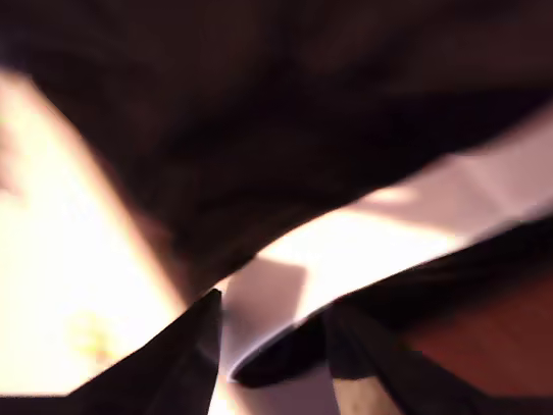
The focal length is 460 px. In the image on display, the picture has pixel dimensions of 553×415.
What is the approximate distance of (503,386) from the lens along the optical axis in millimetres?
192

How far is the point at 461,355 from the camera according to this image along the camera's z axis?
0.665 feet

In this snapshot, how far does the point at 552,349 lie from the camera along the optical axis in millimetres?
184

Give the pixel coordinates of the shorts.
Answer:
[291,82]

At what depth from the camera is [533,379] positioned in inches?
7.35

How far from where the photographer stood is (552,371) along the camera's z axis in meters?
0.183

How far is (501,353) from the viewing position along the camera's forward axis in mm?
194

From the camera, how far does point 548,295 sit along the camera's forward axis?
0.608ft
